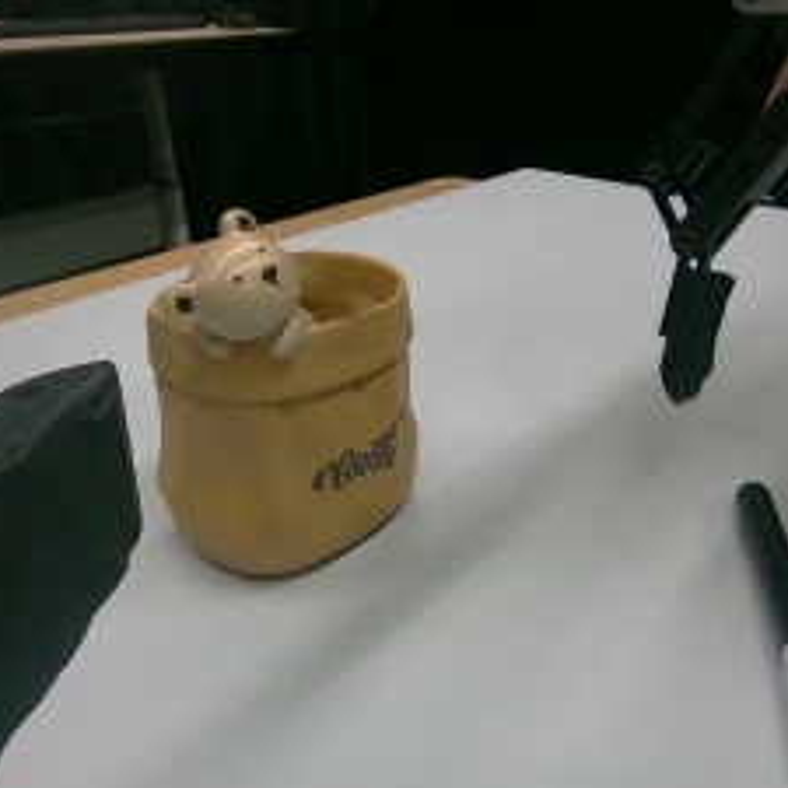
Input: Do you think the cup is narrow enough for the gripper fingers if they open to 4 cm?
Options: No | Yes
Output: No
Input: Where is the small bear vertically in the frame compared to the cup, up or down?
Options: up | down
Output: up
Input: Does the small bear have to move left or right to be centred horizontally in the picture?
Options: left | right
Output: right
